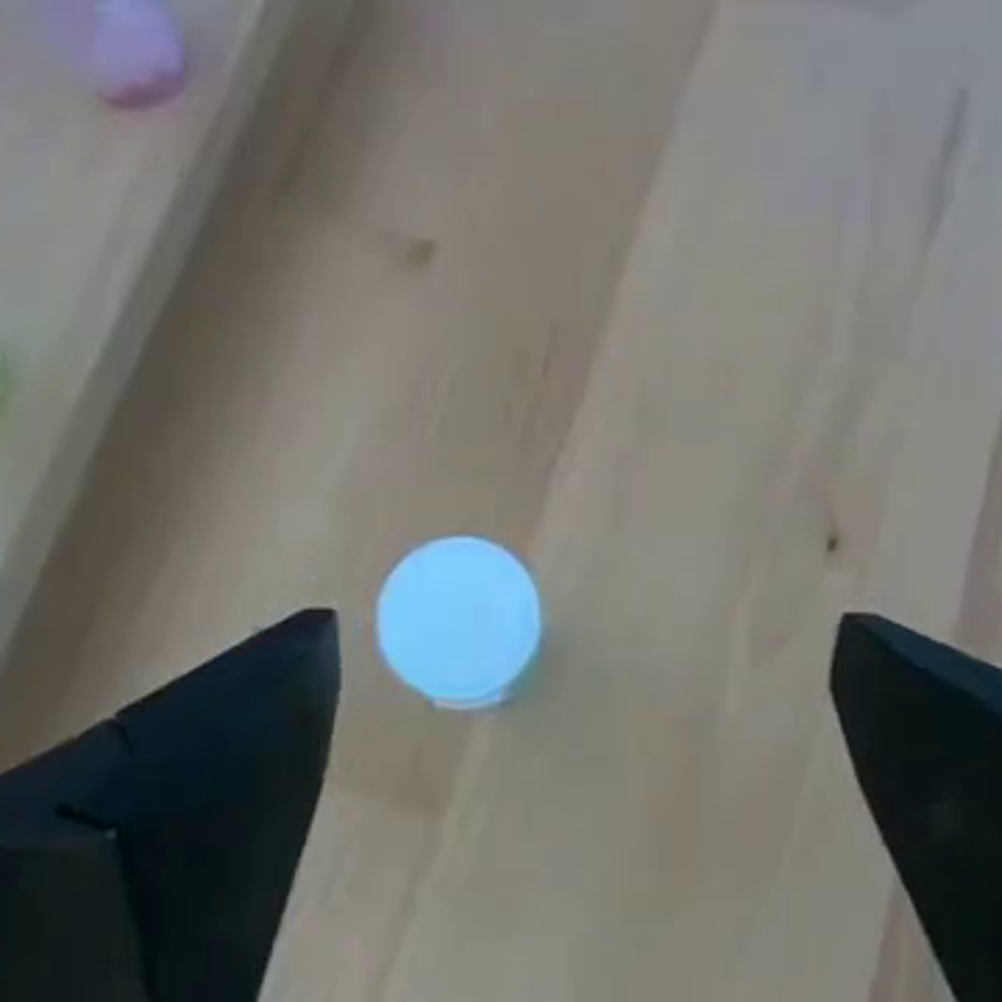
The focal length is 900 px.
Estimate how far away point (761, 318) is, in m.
0.219
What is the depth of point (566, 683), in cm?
20.0
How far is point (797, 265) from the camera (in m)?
0.222
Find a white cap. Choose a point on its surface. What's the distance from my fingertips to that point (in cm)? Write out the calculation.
Where the fingertips would meet: at (587, 666), depth ≈ 11.0 cm
White cap: at (460, 622), depth ≈ 14.5 cm
Forward = object depth - fingertip depth = 14.5 - 11.0 = 3.5 cm
Right of the fingertips ≈ -1.7 cm
Down from the fingertips ≈ -0.1 cm
Distance = sqrt(forward^2 + right^2 + down^2) = sqrt(3.5^2 + (-1.7)^2 + (-0.1)^2) = 3.9 cm
